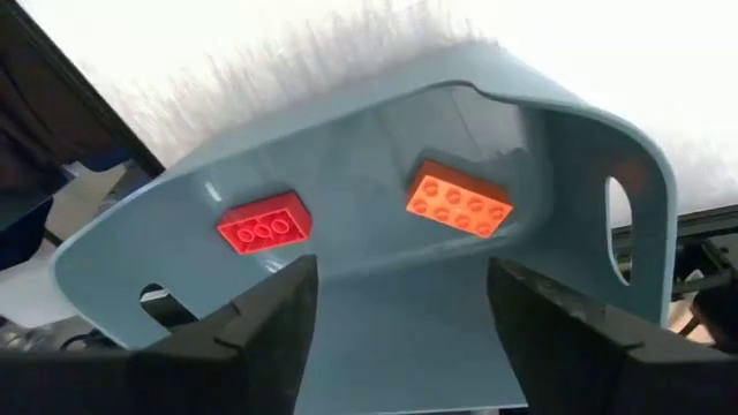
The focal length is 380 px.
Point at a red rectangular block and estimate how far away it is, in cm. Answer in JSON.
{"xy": [265, 225], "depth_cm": 28.1}
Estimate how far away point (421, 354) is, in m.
0.264
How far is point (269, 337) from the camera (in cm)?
6.8
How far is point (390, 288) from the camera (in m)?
0.307
